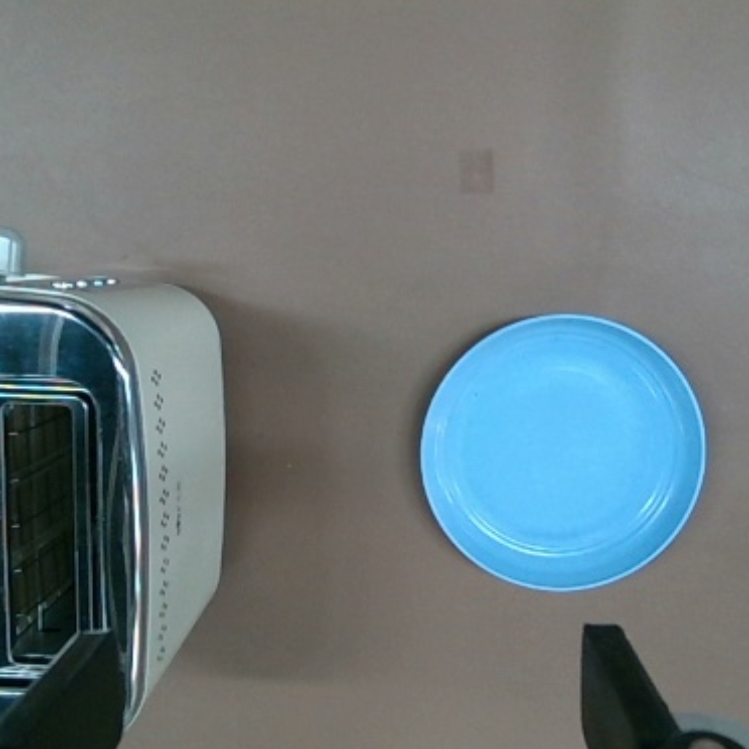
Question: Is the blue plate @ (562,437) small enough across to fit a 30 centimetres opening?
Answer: yes

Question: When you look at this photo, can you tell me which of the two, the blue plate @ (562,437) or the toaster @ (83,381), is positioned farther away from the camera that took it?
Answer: the blue plate

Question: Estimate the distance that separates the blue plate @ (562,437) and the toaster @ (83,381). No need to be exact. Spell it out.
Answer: thirty-three centimetres

